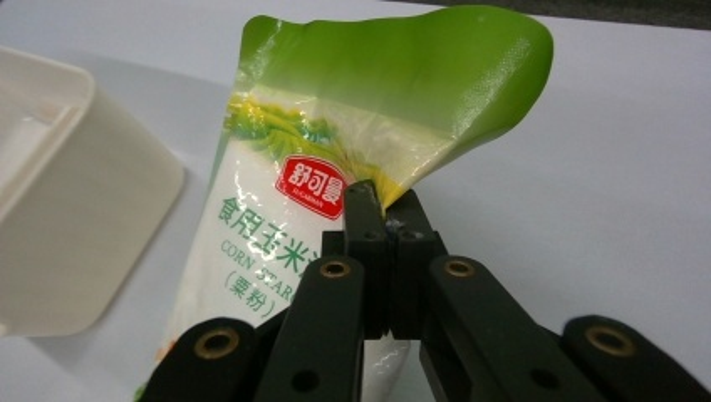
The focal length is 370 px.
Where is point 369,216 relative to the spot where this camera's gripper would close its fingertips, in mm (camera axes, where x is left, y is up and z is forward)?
(5, 2, -22)

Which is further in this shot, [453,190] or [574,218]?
[453,190]

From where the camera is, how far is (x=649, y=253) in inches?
6.61

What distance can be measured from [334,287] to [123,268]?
21.6 cm

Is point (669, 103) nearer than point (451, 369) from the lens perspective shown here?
No

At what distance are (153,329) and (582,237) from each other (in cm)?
24.6

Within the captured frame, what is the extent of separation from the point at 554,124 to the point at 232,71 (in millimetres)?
245

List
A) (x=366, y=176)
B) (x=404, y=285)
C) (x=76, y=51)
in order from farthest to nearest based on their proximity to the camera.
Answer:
(x=76, y=51)
(x=366, y=176)
(x=404, y=285)

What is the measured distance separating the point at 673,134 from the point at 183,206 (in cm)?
29.6

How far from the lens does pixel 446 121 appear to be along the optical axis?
3.89 inches

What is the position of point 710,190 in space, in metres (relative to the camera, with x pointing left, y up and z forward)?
(-0.170, 0.005, 0.173)

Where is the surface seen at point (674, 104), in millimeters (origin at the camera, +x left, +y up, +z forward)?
(-172, 52, 194)

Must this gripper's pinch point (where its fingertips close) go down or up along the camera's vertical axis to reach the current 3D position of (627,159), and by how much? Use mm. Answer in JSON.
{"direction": "up", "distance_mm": 28}

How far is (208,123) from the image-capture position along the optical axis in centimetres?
28.5

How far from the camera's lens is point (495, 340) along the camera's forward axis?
0.055 metres

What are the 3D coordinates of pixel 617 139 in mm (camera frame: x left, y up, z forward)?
(-141, 33, 195)

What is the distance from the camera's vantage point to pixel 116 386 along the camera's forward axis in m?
0.211

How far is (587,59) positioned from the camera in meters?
0.220

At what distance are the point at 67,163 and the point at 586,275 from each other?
25.5cm

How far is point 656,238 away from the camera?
17.0cm

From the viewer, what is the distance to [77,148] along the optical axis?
179 millimetres

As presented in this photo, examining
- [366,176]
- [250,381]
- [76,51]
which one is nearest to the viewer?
[250,381]

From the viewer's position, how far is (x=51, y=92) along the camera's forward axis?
27.6 cm

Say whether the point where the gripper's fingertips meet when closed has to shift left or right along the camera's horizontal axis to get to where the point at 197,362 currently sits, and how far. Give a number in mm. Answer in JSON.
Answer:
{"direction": "left", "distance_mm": 32}

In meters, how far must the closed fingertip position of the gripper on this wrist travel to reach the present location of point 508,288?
0.100

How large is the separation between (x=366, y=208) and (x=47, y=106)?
34.2cm

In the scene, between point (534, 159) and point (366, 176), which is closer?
point (366, 176)
